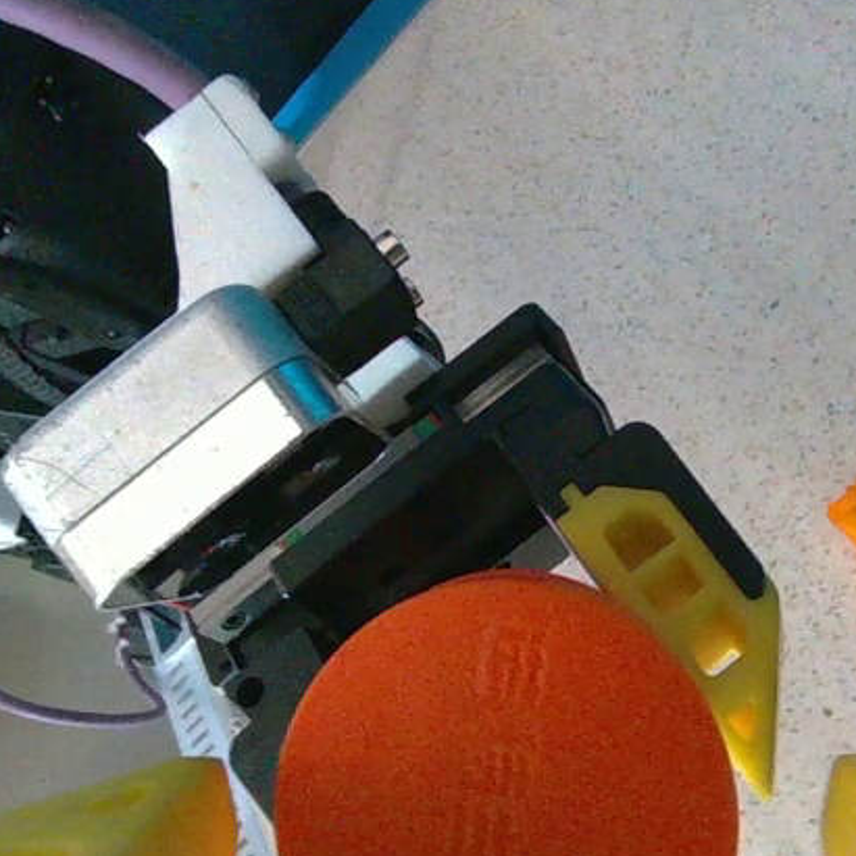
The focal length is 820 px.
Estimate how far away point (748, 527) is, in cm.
38.2
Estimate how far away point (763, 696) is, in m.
0.144
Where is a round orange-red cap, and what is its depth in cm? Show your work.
Location: (505, 786)
Endpoints: (278, 778), (732, 778)
Span in the image = 732 − 278 = 454 px
True span ≈ 4.7 cm
Depth = focal length × true span / span in the image = 820 × 4.7 / 454 = 8.5 cm
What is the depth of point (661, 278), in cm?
44.4
